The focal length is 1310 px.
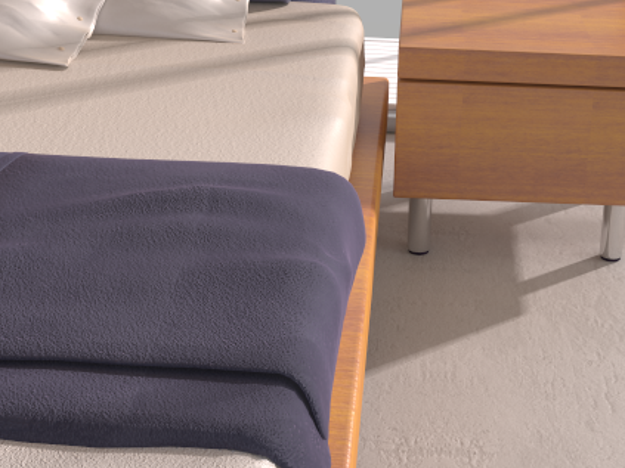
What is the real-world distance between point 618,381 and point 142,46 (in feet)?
4.24

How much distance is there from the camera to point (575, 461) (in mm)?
2520

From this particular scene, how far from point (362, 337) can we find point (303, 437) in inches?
28.2

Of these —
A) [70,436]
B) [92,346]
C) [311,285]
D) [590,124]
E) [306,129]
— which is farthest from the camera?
[590,124]

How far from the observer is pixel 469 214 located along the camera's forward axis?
3.57 meters

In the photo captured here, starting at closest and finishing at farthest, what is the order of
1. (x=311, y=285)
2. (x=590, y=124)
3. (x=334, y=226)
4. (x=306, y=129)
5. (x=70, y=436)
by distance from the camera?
(x=70, y=436) → (x=311, y=285) → (x=334, y=226) → (x=306, y=129) → (x=590, y=124)

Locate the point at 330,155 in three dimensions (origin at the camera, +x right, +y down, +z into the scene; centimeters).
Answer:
(3, -15, 246)

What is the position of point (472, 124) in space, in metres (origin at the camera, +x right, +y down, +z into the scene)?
(0.38, -0.26, 3.12)

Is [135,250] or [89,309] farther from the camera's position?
[135,250]

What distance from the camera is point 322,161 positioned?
95.3 inches

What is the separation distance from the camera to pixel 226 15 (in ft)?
10.3

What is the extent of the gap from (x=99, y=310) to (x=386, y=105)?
1.79m

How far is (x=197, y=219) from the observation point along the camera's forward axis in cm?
206

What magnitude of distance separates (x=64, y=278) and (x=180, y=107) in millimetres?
816

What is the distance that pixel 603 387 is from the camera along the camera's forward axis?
2760 millimetres

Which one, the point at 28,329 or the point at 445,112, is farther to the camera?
the point at 445,112

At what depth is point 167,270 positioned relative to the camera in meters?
1.91

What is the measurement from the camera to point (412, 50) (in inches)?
120

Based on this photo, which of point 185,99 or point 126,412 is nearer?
point 126,412

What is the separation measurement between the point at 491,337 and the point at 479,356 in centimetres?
9

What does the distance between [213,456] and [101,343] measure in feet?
0.85

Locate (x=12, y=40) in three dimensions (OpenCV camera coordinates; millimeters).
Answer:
(-642, -420, 2900)

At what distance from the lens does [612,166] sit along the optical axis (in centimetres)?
314
